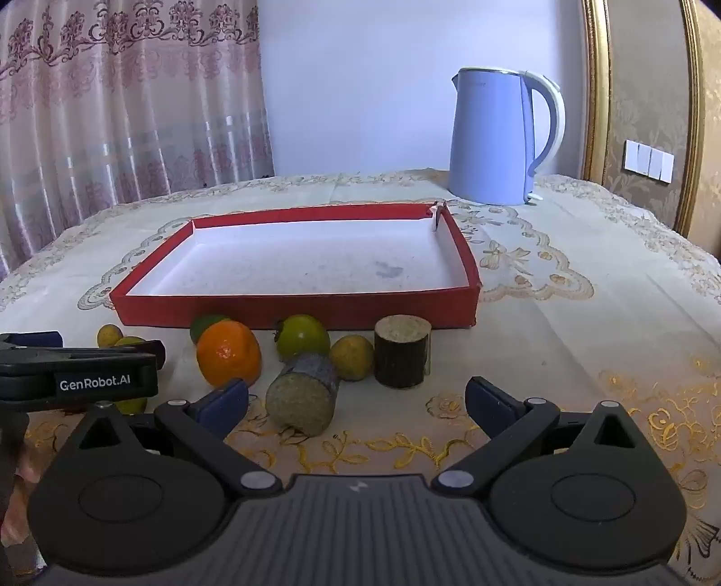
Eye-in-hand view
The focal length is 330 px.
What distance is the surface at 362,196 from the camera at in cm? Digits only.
54.4

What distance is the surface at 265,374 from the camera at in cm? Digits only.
21.1

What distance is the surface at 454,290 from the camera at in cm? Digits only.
22.3

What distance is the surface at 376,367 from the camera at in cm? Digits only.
20.1

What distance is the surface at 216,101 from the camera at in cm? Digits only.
108.5

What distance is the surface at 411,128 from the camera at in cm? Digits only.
108.7

